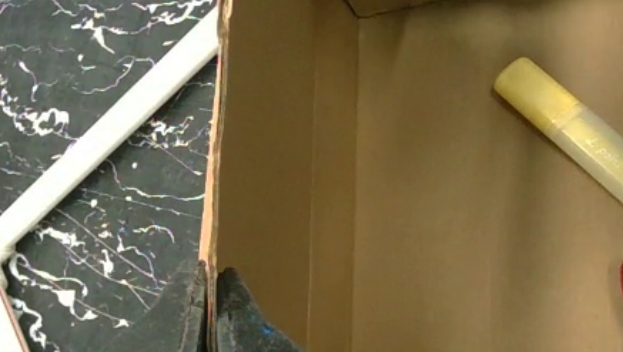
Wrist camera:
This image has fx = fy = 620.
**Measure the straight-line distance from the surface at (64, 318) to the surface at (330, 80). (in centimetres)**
roughly 29 centimetres

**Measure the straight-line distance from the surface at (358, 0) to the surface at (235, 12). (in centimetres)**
roughly 24 centimetres

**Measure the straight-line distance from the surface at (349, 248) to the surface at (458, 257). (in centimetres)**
roughly 6 centimetres

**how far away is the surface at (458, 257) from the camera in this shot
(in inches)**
roughly 14 inches

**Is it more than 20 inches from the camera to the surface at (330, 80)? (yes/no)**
no

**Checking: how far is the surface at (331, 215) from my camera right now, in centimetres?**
roughly 36 centimetres

